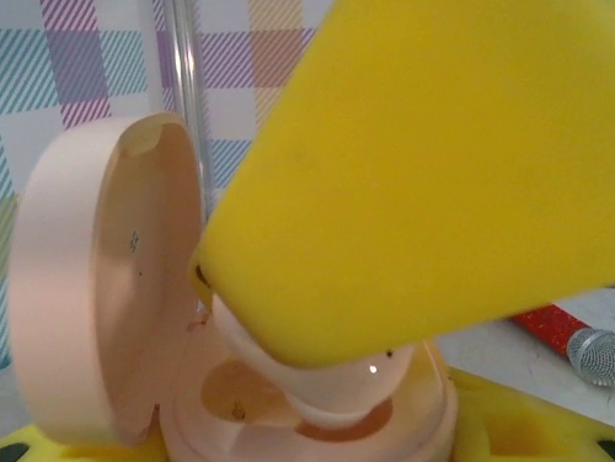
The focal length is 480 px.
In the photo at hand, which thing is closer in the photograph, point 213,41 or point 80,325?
point 80,325

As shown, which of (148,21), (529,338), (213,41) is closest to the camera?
(529,338)

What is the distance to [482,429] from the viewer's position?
0.065 m

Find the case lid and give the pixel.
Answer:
(92, 282)

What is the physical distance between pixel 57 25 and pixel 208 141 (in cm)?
32.0

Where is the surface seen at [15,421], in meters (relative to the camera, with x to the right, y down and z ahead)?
(-0.265, 0.173, 0.441)

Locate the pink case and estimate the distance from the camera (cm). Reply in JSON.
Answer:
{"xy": [314, 442], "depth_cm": 5.4}

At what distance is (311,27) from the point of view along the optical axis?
723mm

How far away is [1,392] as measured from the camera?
480mm

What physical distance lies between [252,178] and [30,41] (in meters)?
0.628

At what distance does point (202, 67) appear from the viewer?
804 mm

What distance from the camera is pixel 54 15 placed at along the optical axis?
56.6cm

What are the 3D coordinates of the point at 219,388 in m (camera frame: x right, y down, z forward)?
(-0.012, 0.021, 0.065)

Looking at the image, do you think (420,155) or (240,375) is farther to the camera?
(240,375)

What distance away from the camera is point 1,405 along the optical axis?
461 mm

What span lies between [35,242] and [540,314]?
1.813 ft

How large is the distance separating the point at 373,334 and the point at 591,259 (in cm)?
1.6

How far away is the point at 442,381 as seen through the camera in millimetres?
65

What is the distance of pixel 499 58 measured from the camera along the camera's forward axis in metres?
0.029
